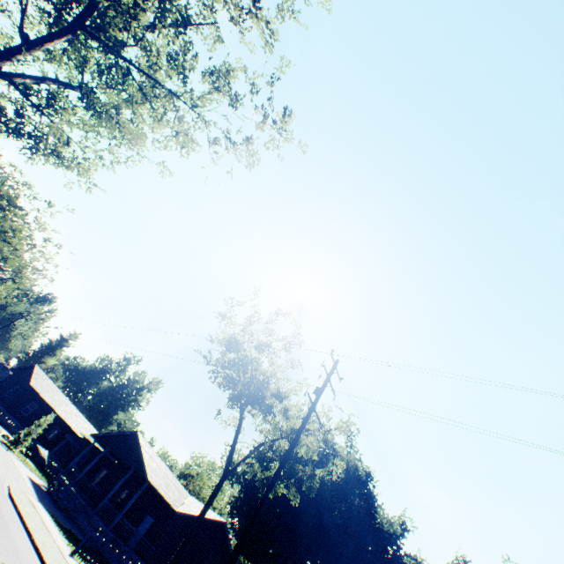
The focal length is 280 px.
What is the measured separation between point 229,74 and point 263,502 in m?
19.1

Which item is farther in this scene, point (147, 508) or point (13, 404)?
point (13, 404)

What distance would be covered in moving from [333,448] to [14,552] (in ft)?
142

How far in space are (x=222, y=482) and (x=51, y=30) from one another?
97.5ft

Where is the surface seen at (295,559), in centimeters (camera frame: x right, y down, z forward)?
(170, 3443, 3503)

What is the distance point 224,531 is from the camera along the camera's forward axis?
2733 cm

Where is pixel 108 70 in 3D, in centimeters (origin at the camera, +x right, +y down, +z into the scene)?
(-1007, -1228, 1641)

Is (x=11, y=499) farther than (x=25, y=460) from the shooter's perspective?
No

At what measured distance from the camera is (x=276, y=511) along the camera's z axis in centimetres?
3831

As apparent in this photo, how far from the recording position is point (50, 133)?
1412 cm

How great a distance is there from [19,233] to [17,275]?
41499 mm

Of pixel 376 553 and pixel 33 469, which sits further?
pixel 376 553

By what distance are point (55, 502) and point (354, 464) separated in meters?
37.8

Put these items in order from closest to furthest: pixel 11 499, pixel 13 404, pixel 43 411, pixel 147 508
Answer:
pixel 11 499 → pixel 147 508 → pixel 13 404 → pixel 43 411

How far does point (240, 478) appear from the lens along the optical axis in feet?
135

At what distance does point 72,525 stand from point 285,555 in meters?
27.8

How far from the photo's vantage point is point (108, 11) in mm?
13922

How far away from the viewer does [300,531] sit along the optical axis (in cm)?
3609

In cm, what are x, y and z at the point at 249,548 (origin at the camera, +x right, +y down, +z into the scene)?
(-420, 3477, 3678)

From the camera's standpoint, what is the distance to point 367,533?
39250mm

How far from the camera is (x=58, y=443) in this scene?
40.2 metres

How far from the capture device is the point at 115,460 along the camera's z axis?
2944cm

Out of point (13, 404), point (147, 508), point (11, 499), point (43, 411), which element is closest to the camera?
point (11, 499)
